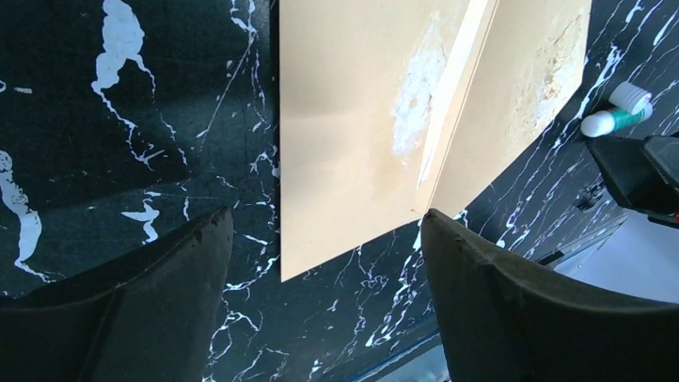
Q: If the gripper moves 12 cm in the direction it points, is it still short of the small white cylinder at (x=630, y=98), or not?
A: yep
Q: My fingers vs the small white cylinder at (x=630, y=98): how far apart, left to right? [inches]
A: 9.4 in right
